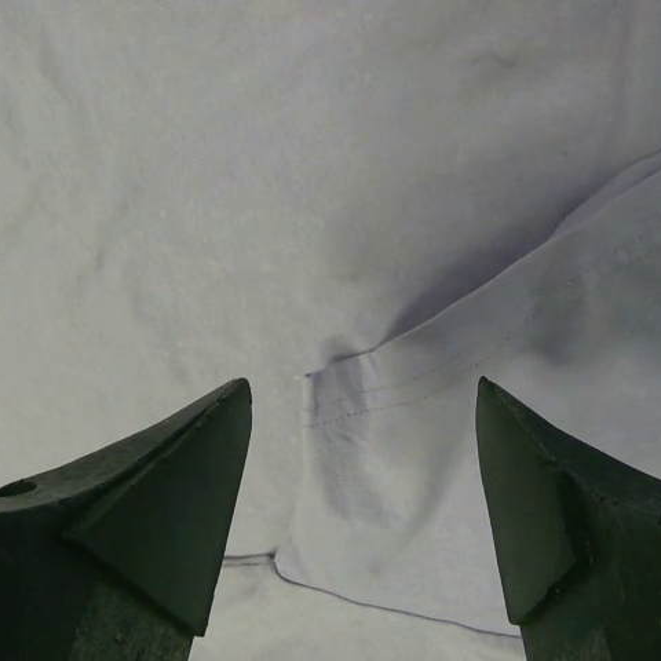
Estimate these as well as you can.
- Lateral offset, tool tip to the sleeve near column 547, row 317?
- Right 5.7 cm.
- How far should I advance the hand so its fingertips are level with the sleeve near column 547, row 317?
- 3.0 cm.
